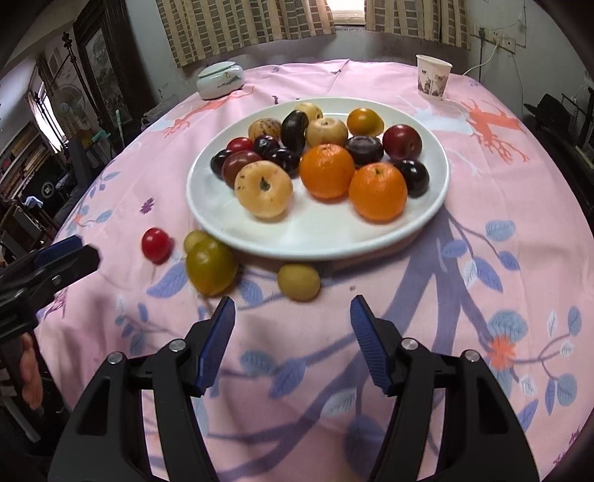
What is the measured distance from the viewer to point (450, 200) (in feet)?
0.574

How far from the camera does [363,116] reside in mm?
214

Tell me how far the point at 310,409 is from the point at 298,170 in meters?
0.204

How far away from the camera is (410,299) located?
5.35 inches

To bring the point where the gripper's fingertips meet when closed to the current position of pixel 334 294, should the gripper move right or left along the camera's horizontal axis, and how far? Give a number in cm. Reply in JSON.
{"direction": "right", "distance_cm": 2.6}

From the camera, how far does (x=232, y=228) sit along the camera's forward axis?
0.603 feet

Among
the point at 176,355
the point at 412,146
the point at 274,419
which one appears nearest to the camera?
the point at 176,355

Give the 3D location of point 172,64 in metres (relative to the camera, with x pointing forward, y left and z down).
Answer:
(0.988, 0.796, -1.162)

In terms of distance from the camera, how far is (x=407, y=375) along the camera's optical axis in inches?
2.37

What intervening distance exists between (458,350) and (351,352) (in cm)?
7.3

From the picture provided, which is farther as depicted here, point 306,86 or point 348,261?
point 306,86

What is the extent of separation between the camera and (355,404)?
0.343ft

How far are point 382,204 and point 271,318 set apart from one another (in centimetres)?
10.9

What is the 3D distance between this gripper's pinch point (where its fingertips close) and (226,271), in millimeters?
54

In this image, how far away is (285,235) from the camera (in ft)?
0.580

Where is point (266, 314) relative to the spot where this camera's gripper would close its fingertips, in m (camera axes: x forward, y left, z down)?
(0.019, 0.020, 0.012)

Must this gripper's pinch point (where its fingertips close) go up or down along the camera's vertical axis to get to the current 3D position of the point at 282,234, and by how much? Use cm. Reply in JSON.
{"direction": "up", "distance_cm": 4.2}

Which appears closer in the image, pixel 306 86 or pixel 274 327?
pixel 274 327

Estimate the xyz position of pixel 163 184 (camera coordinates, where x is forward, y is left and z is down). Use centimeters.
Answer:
(27.5, 18.3, -8.2)

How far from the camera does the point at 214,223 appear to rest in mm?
170

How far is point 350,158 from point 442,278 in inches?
4.55

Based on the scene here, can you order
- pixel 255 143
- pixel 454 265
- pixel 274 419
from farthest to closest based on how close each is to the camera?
pixel 255 143 → pixel 454 265 → pixel 274 419

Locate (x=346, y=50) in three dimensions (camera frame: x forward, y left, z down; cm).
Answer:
(78.5, -24.9, -91.8)

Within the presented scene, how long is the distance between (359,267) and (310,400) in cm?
9.5

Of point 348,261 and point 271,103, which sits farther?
point 271,103

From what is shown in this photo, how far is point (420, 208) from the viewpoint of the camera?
15.1cm
